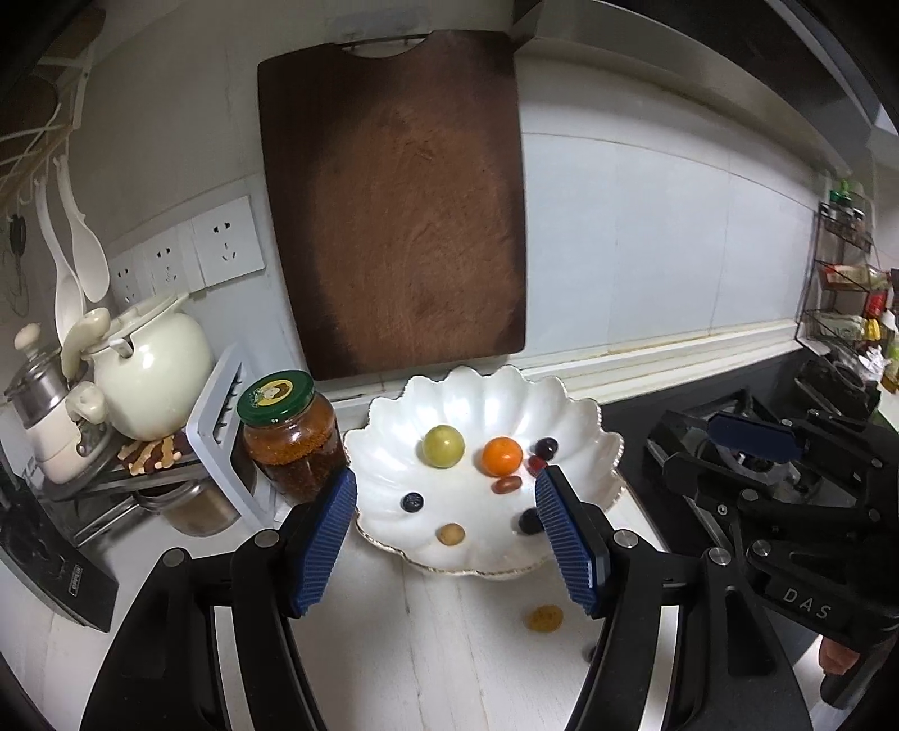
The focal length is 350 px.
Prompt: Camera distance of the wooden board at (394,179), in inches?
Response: Approximately 11.7 in.

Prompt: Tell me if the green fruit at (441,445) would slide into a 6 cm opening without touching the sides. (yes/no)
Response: yes

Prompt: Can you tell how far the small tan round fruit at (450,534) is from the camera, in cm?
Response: 29.8 cm, roughly.

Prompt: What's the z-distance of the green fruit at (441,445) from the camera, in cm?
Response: Approximately 37.3 cm.

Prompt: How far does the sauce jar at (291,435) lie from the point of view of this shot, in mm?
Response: Estimated at 296 mm.

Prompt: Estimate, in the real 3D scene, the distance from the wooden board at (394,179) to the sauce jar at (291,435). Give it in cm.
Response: Around 26.7 cm.

